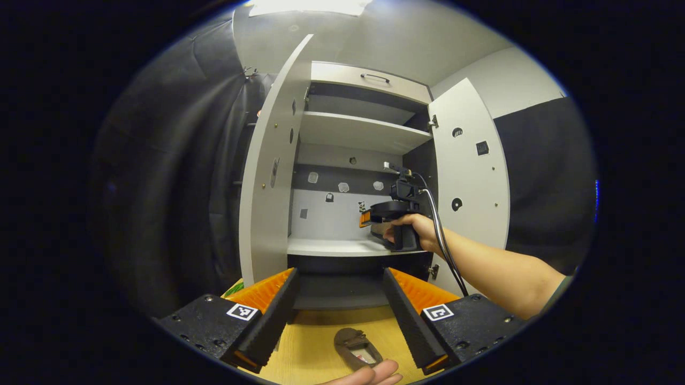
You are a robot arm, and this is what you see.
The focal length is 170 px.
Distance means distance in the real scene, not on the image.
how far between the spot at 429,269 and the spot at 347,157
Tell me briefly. approx 0.585 metres
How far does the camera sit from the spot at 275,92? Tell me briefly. About 0.191 metres from the camera.
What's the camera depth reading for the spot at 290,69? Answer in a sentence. The camera is 0.213 metres from the spot at 290,69.
